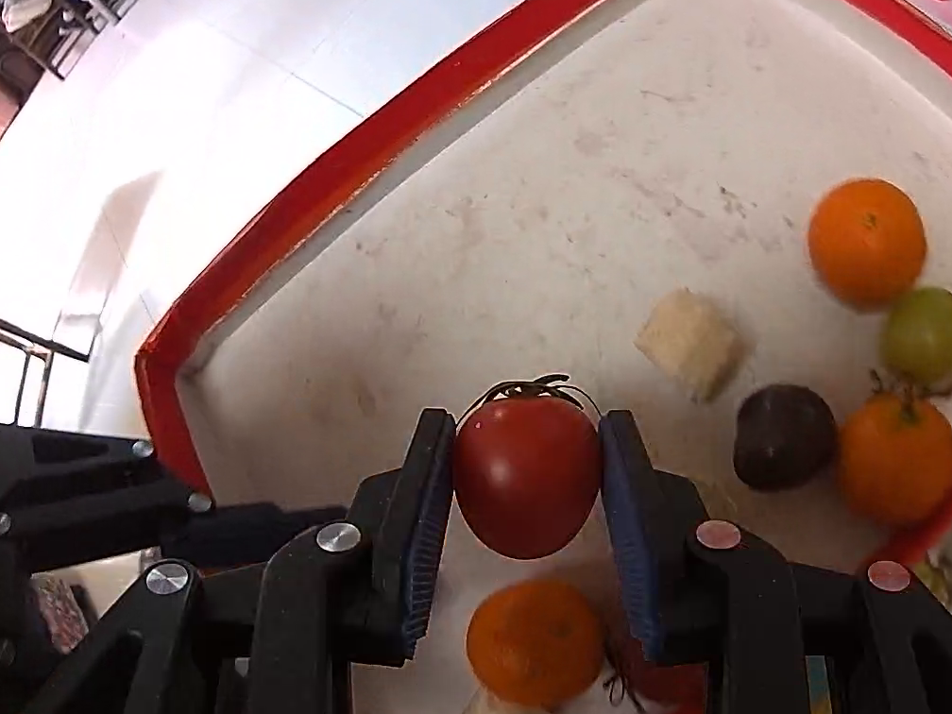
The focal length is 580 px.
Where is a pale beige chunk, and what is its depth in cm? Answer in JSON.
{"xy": [688, 341], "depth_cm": 14.3}
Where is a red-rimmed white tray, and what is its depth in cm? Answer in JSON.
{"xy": [646, 131], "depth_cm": 19.3}
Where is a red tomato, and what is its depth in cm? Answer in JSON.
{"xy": [525, 451], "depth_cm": 10.6}
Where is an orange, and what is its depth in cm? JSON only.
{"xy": [866, 238], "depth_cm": 13.2}
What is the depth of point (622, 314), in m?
0.173
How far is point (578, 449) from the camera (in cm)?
10.9
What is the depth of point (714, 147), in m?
0.184
